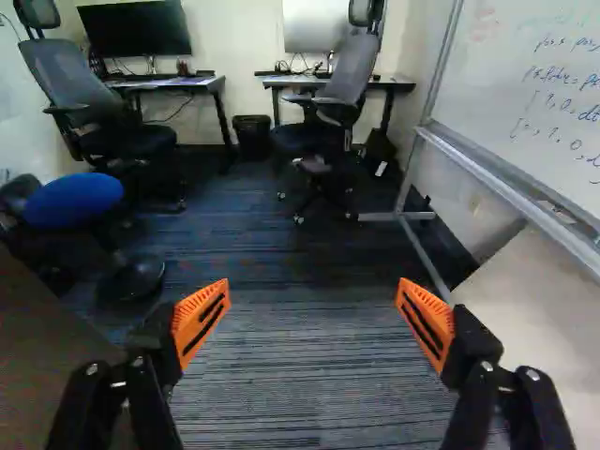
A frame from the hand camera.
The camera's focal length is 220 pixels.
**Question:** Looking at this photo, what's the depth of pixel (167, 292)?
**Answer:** Roughly 1.16 meters

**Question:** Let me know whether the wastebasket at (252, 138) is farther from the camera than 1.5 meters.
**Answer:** Yes

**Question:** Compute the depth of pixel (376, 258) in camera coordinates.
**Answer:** Roughly 1.37 meters

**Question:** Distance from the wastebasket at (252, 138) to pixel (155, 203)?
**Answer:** Roughly 1.11 meters

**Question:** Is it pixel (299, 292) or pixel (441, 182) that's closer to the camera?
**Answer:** Pixel (299, 292)

